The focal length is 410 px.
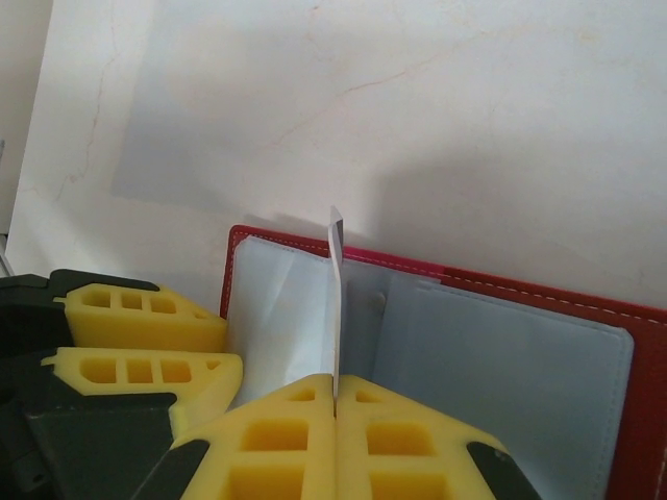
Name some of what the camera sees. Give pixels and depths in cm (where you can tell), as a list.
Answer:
- open card holder [541, 292]: 10.5 cm
- pale grey-white credit card [337, 273]

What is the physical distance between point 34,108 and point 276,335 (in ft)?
1.518

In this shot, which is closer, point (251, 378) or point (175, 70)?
point (251, 378)

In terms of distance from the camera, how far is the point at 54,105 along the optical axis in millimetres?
399

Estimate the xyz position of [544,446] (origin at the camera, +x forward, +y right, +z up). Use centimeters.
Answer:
(9.9, 5.2, -4.8)

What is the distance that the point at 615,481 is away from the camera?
8.9 cm

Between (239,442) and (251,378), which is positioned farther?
(251,378)

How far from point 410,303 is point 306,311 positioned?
0.038 metres

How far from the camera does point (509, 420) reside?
0.105 metres

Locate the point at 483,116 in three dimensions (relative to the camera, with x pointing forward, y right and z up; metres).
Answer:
(0.119, 0.044, 0.039)

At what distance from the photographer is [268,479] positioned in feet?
0.192

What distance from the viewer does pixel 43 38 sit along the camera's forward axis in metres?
0.457

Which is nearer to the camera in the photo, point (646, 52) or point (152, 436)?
point (646, 52)

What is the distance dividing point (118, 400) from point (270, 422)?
0.231 feet

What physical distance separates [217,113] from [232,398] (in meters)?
0.139

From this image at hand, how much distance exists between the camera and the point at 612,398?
0.300 ft

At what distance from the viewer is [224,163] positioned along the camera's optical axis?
0.202 metres

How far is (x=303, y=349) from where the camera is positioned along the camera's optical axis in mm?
143
